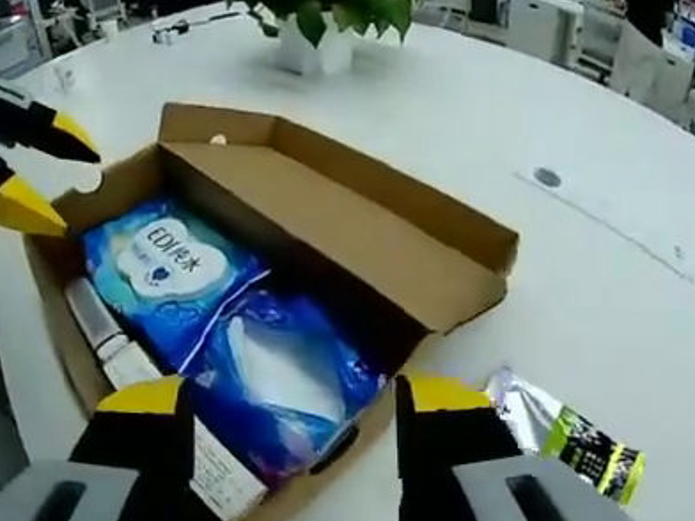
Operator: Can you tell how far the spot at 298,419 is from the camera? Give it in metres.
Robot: 0.18 m
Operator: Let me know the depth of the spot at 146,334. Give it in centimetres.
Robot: 22 cm
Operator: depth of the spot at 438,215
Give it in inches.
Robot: 13 in
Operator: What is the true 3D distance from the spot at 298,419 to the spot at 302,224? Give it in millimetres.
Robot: 127 mm
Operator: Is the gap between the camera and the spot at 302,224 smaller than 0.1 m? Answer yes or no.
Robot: no
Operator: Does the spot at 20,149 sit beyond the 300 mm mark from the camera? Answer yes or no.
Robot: yes
